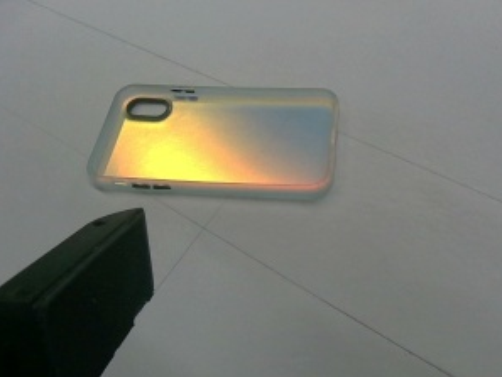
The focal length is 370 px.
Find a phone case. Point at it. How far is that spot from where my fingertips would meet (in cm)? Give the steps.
Where the fingertips would meet: pixel (325, 224), depth ≈ 11.2 cm
Phone case: pixel (239, 141), depth ≈ 22.9 cm
Forward = object depth − fingertip depth = 22.9 − 11.2 = 11.7 cm
Right of the fingertips ≈ -4.5 cm
Down from the fingertips ≈ -4.5 cm
Straight-line distance = √(forward² + right² + down²) = √(11.7² + (-4.5)² + (-4.5)²) = 13.3 cm
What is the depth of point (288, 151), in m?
0.223
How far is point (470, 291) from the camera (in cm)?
17.7
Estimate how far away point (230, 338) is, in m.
0.177
